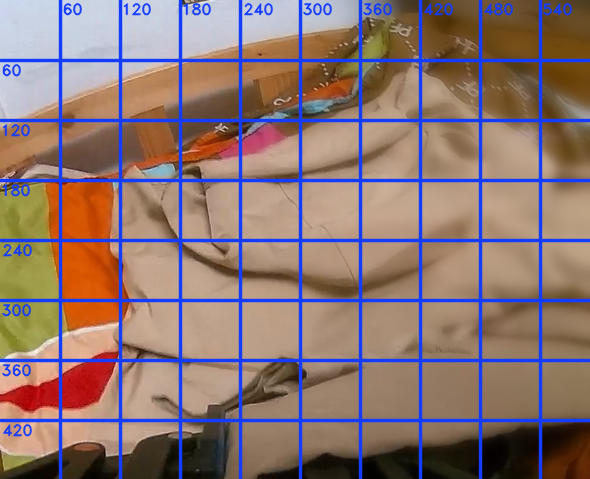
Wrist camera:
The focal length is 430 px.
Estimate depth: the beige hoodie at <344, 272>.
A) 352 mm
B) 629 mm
A) 352 mm
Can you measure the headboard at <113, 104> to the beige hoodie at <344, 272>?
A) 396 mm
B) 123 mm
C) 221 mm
A) 396 mm
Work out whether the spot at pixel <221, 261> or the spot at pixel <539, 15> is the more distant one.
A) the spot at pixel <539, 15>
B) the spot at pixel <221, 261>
A) the spot at pixel <539, 15>
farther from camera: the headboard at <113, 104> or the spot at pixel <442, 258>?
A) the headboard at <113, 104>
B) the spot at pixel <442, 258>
A) the headboard at <113, 104>
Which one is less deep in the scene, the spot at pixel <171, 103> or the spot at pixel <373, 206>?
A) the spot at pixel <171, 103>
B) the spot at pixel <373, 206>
B) the spot at pixel <373, 206>
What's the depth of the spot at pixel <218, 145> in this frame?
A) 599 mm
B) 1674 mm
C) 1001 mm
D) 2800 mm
A) 599 mm
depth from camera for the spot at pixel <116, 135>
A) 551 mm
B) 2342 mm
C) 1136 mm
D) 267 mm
A) 551 mm
